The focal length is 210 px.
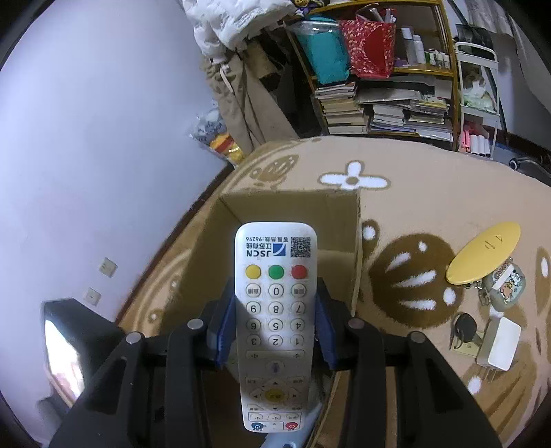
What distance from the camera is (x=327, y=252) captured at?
0.25 m

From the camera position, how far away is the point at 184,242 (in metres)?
0.42

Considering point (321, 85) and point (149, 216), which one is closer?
point (321, 85)

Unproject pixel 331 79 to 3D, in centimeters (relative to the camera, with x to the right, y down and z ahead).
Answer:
(25.0, -64.8, 73.1)

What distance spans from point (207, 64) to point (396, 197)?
1.00m

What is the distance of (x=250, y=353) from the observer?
0.321ft

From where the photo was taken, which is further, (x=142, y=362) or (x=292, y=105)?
(x=292, y=105)

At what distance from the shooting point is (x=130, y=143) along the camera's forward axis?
0.82m

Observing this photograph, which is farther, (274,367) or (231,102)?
(231,102)

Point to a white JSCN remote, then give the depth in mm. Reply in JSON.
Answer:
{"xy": [275, 327], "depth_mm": 101}

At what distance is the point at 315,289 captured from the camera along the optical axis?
0.346ft

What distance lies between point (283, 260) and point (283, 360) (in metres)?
0.06

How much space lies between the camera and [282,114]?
0.94 m

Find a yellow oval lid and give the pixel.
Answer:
[484, 253]

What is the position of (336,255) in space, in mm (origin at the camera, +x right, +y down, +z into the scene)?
(75, 31, 247)

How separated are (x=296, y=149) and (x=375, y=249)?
1.009 feet

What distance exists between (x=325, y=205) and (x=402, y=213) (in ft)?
0.45

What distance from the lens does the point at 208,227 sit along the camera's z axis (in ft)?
0.67

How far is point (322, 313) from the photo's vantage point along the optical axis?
8.9 centimetres

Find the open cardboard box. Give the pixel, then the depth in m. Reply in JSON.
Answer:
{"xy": [293, 214], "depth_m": 0.210}
